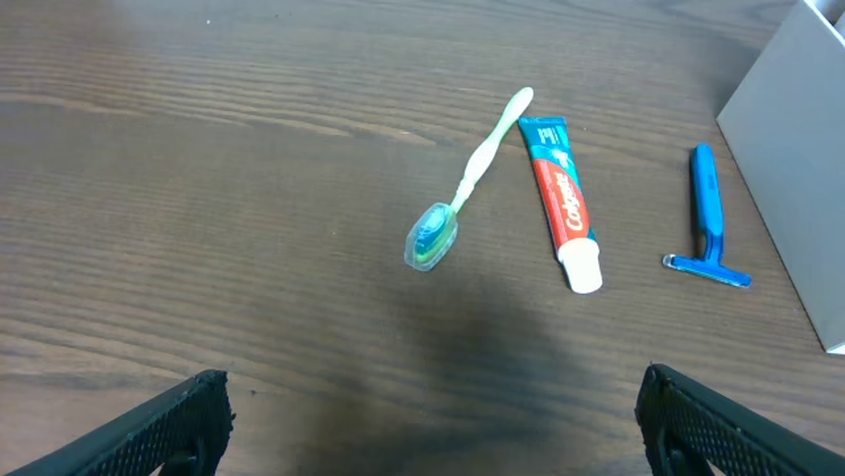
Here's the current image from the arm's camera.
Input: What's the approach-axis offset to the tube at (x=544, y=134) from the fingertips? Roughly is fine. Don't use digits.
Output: twenty-three centimetres
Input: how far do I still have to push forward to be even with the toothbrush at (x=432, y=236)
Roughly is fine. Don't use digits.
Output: fourteen centimetres
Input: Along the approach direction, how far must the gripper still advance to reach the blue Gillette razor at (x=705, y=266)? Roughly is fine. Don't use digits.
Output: thirteen centimetres
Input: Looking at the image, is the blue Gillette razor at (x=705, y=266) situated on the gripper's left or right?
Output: right
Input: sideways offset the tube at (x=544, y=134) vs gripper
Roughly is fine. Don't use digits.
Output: right by eight centimetres
